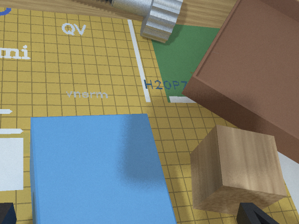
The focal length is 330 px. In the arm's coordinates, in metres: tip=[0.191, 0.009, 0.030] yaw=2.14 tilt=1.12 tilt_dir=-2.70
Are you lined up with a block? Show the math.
Block: pixel (99, 185)
Going straight down, the gripper lands at: (123, 215)
Error right in the picture ≈ -0.010 m
Error up in the picture ≈ 0.011 m
Picture right, in the arm's axes = (cos(yaw), sin(yaw)) = (cos(2.14), sin(2.14)) = (-0.539, 0.842)
Picture up, in the arm's axes = (-sin(yaw), cos(yaw)) = (-0.842, -0.539)
Move = error right · picture right + error up · picture up = -0.010 · (-0.539, 0.842) + 0.011 · (-0.842, -0.539) = (-0.004, -0.014) m
Goal = tip + move = (0.191, 0.009) + (-0.004, -0.014) = (0.187, -0.005) m
Length of the move = √((-0.004)² + (-0.014)²) = 0.015 m
Lined up (within 0.02 m)? 0.015 < 0.02, so yes
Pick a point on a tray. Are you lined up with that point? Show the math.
Tray: pixel (282, 80)
Going straight down, the gripper lands at: (123, 215)
Error right in the picture ≈ 0.151 m
Error up in the picture ≈ 0.143 m
Picture right, in the arm's axes = (cos(yaw), sin(yaw)) = (cos(2.14), sin(2.14)) = (-0.539, 0.842)
Picture up, in the arm's axes = (-sin(yaw), cos(yaw)) = (-0.842, -0.539)
Move = error right · picture right + error up · picture up = 0.151 · (-0.539, 0.842) + 0.143 · (-0.842, -0.539) = (-0.202, 0.050) m
Goal = tip + move = (0.191, 0.009) + (-0.202, 0.050) = (-0.011, 0.059) m
Length of the move = √((-0.202)² + 0.050²) = 0.208 m
Lined up (within 0.02 m)? 0.208 ≥ 0.02, so no
